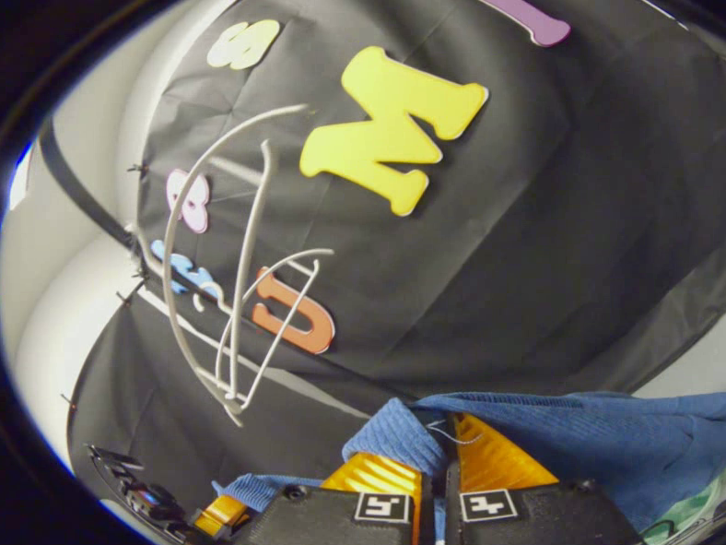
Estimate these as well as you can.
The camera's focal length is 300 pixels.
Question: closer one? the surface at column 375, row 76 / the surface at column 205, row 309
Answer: the surface at column 375, row 76

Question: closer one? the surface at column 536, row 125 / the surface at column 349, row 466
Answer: the surface at column 349, row 466

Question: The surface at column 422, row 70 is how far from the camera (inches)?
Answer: 17.6 inches

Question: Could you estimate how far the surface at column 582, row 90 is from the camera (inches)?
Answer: 14.6 inches

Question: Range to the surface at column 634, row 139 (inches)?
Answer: 15.0 inches

